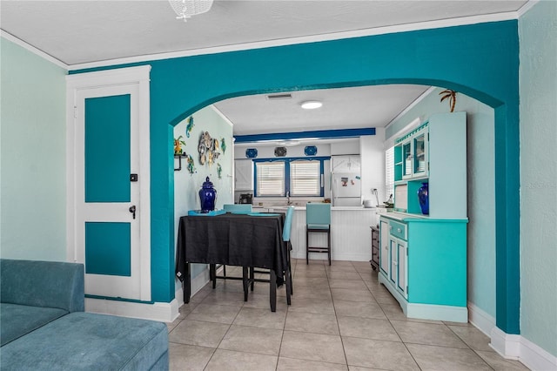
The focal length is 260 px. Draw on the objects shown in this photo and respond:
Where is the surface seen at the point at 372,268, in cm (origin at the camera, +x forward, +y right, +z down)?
(426, 152, 135)

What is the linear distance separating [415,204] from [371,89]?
1.57m

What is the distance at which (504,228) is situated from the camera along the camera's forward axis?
6.54ft

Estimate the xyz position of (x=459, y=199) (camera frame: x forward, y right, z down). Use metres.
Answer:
(2.55, 1.76, 0.14)

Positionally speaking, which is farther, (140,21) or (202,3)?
(140,21)

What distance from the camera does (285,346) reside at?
2.10 m

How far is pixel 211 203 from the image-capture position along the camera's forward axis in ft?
10.9

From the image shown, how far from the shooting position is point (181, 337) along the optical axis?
7.32 ft

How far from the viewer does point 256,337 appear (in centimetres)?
223

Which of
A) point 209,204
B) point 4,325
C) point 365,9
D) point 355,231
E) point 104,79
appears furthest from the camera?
point 355,231

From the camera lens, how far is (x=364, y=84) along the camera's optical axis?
7.61ft

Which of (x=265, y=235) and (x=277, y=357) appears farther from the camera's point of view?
(x=265, y=235)

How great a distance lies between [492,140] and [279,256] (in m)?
2.18

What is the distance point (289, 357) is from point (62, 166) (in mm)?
2841

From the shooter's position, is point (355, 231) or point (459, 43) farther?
point (355, 231)

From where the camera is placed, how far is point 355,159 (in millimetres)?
6410

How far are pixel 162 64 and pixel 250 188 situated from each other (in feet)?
15.9

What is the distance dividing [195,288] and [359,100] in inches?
136

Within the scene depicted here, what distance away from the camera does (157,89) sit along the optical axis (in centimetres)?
258

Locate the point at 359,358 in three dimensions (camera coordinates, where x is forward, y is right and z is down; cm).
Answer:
(194, 60, 128)

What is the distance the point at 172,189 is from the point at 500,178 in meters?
2.85

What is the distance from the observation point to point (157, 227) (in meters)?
2.56

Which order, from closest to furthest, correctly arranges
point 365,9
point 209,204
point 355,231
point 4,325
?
point 4,325, point 365,9, point 209,204, point 355,231
